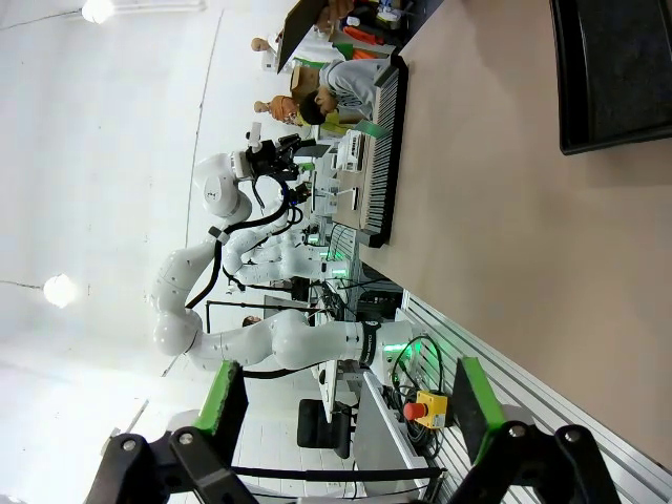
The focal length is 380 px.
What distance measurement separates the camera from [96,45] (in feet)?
13.820

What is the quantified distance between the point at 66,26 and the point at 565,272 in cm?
691.0

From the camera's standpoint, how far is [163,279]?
3.139 feet

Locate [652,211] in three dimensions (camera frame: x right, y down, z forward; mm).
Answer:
(229, -37, 204)

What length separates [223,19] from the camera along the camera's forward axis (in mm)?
4610

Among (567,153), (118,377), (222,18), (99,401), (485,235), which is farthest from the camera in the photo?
(222,18)

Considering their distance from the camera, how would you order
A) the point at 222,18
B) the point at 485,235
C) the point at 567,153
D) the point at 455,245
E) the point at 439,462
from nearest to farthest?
the point at 567,153
the point at 485,235
the point at 455,245
the point at 439,462
the point at 222,18

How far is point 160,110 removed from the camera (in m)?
4.725

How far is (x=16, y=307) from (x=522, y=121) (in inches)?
278.59

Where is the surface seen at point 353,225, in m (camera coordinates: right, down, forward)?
(0.090, -0.223, 2.222)

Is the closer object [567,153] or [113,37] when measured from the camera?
[567,153]

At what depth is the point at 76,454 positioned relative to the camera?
256.9cm

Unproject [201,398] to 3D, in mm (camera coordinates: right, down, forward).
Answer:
(-1710, 1691, 4297)

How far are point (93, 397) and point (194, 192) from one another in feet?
10.213

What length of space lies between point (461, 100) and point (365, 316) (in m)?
1.820

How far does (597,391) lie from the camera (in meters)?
0.242

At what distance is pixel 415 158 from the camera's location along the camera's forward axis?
762mm

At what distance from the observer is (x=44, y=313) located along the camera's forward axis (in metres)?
4.875

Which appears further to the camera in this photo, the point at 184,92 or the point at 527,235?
the point at 184,92

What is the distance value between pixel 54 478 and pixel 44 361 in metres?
2.435

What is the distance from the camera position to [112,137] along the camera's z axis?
15.201ft

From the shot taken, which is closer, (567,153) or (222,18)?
(567,153)

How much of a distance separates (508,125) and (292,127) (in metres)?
5.482
